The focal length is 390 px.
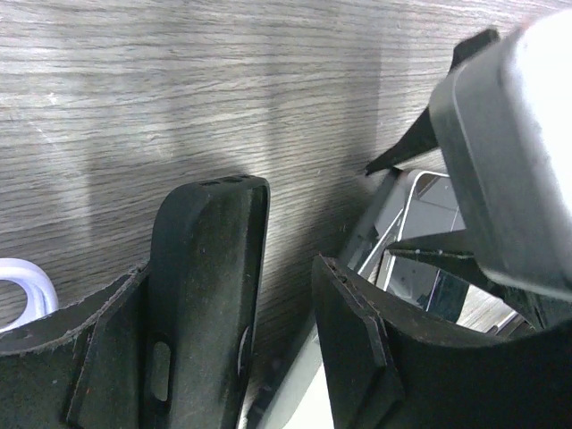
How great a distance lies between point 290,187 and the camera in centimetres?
18.8

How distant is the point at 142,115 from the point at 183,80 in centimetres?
2.0

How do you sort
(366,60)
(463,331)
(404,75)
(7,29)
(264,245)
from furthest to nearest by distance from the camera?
(404,75) > (366,60) > (264,245) > (7,29) > (463,331)

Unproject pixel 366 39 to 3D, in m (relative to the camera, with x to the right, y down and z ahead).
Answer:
(0.040, -0.088, 0.199)

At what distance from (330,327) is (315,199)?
0.091m

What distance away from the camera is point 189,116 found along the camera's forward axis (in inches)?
5.61

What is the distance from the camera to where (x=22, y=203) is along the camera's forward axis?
0.111 metres

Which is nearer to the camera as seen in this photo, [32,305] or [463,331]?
[463,331]

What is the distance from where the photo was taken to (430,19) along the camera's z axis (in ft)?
0.766

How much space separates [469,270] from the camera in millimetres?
173

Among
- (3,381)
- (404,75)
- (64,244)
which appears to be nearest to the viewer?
(3,381)

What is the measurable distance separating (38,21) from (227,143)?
0.248ft

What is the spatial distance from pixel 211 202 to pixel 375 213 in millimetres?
143

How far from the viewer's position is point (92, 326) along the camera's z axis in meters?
0.077

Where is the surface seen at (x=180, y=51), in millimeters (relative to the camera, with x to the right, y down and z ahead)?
(-38, -58, 134)

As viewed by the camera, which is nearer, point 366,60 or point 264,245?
point 264,245

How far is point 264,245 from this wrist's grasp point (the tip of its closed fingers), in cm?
2.8

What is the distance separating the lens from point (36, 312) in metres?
0.118

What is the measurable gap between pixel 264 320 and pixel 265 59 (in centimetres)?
12.5

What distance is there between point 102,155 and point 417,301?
251mm

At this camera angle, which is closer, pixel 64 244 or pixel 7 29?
pixel 7 29

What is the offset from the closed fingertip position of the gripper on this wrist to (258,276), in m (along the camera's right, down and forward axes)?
(0.004, 0.010, 0.029)

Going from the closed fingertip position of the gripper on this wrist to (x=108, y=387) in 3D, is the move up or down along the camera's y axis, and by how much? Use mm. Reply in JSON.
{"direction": "down", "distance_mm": 20}

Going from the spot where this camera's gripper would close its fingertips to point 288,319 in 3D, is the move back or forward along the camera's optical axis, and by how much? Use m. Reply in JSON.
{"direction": "forward", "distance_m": 0.063}

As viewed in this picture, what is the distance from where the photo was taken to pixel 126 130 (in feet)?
0.418

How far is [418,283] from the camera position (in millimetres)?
290

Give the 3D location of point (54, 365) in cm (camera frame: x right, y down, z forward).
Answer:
(-3.7, 2.4, 5.8)
